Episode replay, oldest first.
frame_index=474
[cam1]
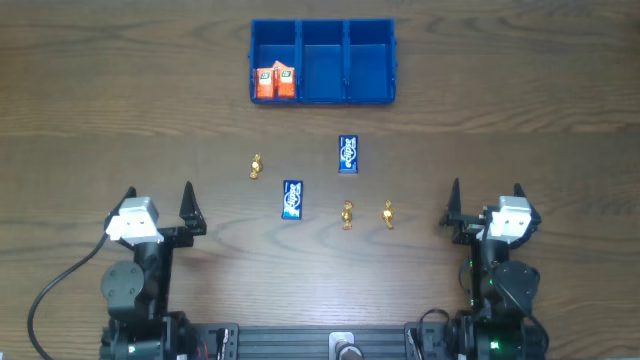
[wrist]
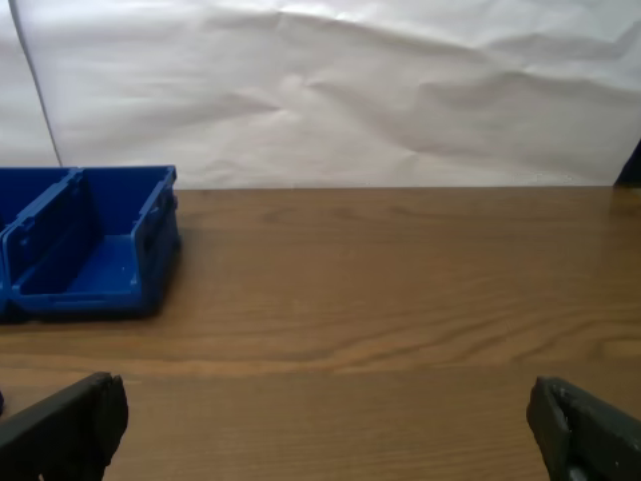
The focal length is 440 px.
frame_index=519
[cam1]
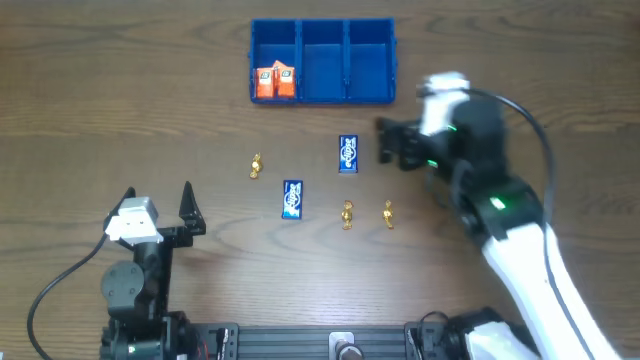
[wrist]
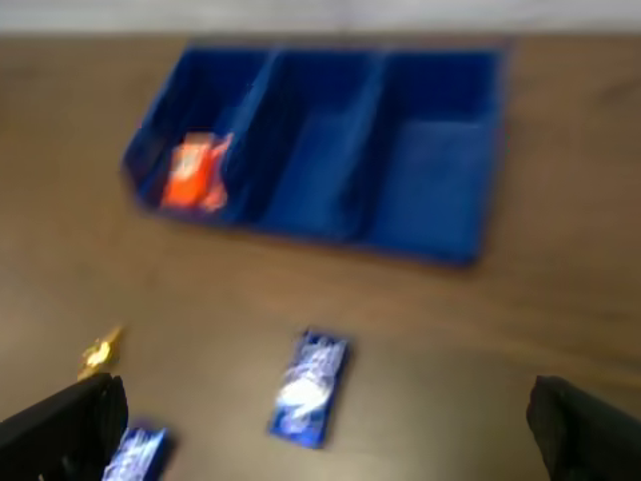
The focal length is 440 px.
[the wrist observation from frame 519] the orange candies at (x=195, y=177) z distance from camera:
42 centimetres
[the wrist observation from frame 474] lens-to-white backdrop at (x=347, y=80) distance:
55 centimetres
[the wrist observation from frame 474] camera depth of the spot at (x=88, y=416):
8 centimetres
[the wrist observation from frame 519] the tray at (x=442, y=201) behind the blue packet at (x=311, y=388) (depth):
7 centimetres
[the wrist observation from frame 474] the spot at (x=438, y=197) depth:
61 centimetres
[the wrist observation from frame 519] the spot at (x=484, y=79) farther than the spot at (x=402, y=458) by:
6 centimetres
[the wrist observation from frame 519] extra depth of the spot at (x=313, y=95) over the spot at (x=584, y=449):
35 centimetres
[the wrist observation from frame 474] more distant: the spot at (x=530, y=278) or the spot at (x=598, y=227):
The spot at (x=598, y=227)
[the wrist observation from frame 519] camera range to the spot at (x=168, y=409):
35 centimetres
